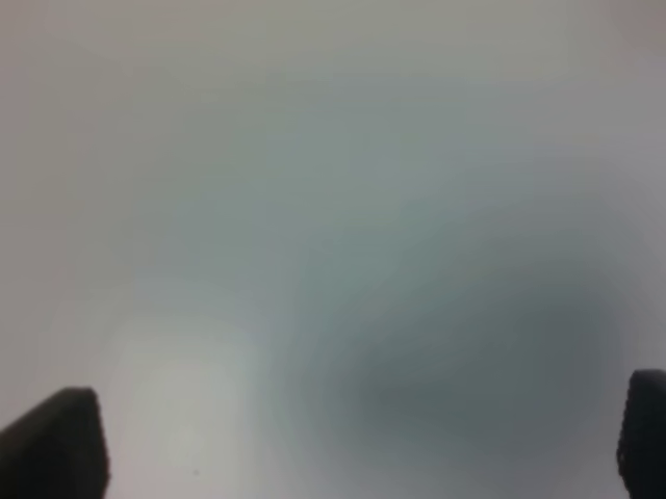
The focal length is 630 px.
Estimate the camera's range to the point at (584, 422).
Approximately 272 millimeters.

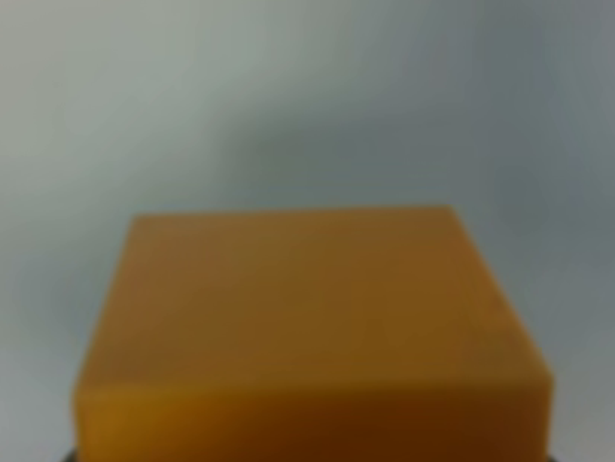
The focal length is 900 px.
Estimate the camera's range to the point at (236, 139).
Approximately 135 millimeters.

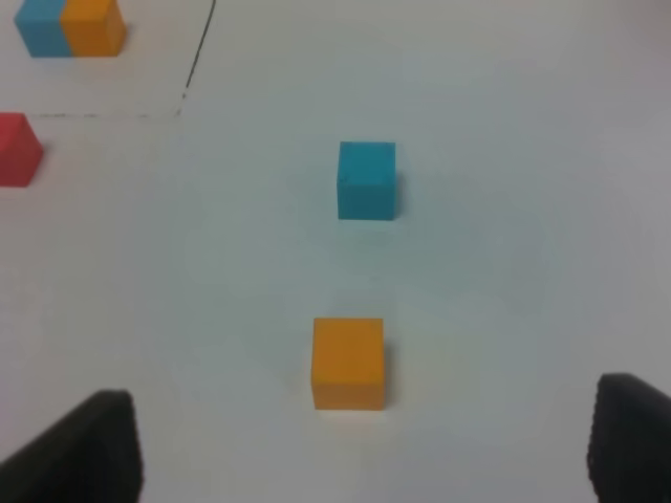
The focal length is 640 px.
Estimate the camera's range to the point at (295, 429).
Approximately 329 millimeters.

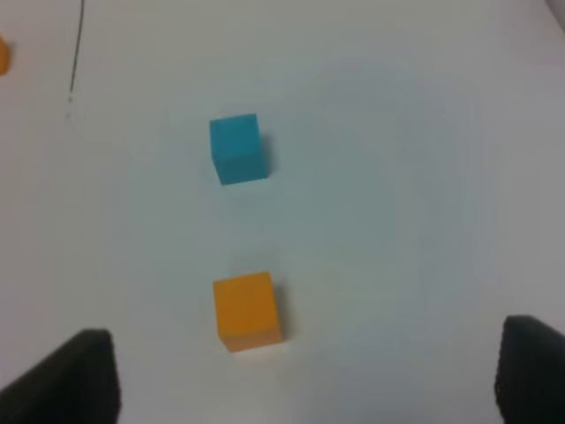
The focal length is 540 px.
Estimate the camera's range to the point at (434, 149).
Approximately 416 millimeters.

